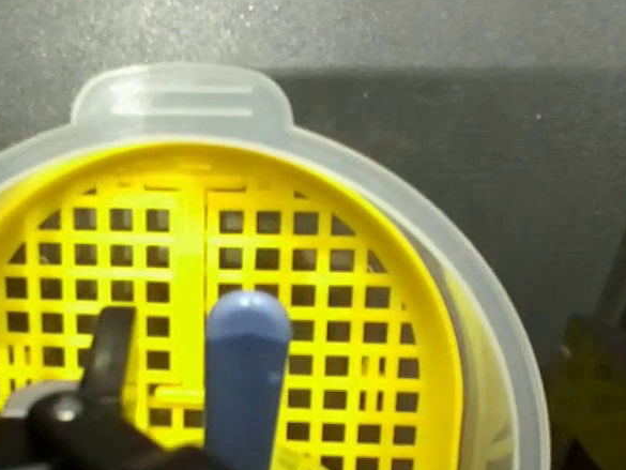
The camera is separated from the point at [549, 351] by 26.7 centimeters.
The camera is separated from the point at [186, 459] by 9.4 centimeters.
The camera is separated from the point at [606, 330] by 15.7 centimeters.
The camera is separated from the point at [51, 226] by 17.5 centimeters.
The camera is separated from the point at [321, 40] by 24.3 centimeters.
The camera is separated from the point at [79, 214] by 17.6 centimeters.
